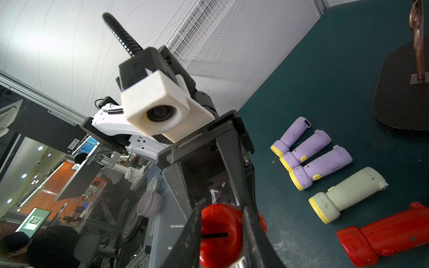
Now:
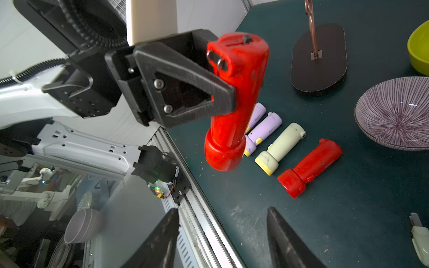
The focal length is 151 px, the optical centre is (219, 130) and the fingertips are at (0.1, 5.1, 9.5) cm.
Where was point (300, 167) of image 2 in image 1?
[373, 231]
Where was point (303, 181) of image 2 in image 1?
[375, 251]
